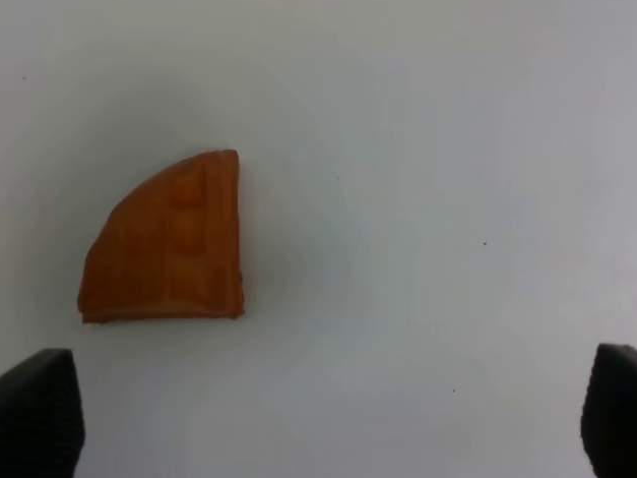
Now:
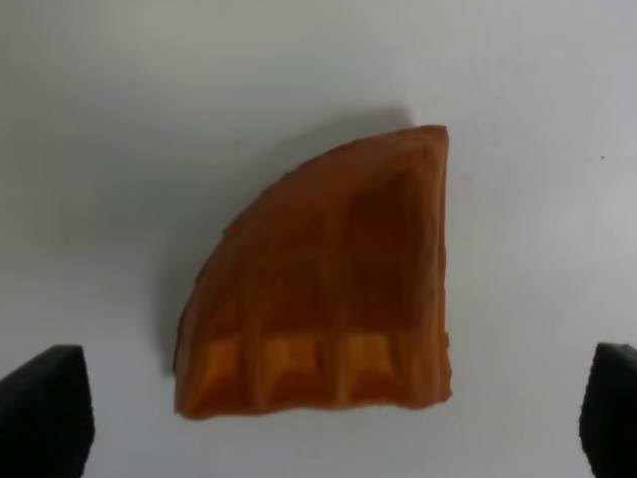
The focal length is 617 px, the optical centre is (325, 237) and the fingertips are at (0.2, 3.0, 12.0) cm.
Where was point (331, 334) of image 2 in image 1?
[162, 259]
